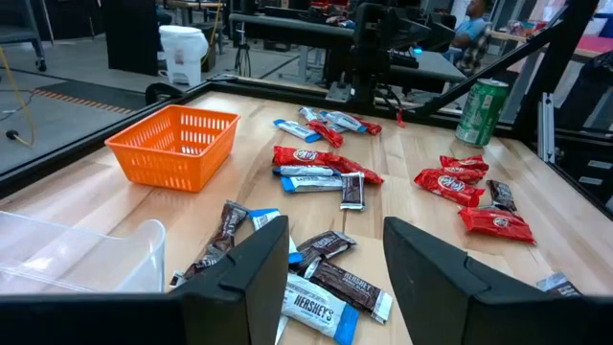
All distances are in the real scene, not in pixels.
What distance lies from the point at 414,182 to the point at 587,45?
6.567 ft

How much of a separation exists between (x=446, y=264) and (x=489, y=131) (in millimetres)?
627

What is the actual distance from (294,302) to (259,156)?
27.6 cm

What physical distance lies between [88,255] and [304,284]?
195mm

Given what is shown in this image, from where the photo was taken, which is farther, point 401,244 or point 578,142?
point 578,142

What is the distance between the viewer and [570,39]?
0.587 meters

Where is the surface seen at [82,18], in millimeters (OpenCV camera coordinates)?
(-3692, -2558, 5007)

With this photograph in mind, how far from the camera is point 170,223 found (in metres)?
0.325

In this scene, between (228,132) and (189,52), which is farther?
(189,52)

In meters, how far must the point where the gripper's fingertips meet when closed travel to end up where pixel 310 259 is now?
0.187

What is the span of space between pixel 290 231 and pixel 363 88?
0.465 meters

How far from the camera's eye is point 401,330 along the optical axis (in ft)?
0.806

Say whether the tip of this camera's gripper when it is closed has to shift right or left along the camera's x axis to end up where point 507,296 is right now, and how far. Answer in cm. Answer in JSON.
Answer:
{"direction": "right", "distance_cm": 2.6}

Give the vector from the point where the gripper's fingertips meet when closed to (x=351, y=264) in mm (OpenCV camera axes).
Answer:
(31, 68, 192)

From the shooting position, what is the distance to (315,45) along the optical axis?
1029 mm

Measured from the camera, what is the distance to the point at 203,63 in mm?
4067

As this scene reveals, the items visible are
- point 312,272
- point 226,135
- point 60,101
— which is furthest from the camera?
point 60,101

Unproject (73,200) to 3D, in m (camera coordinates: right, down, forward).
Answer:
(-0.261, 0.028, 0.340)

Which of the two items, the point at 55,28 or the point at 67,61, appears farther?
the point at 55,28

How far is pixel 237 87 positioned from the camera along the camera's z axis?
29.42 inches

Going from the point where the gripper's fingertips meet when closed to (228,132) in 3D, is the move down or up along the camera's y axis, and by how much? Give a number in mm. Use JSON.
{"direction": "up", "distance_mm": 78}

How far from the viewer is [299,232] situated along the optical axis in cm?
33.6

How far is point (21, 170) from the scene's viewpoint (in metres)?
0.349

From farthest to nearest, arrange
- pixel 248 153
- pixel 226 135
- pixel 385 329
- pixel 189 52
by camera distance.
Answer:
pixel 189 52 > pixel 248 153 > pixel 226 135 > pixel 385 329

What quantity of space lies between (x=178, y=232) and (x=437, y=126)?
595mm

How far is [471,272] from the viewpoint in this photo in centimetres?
6.7

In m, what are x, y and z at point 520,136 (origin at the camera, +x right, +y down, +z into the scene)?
(0.472, -0.087, 0.686)
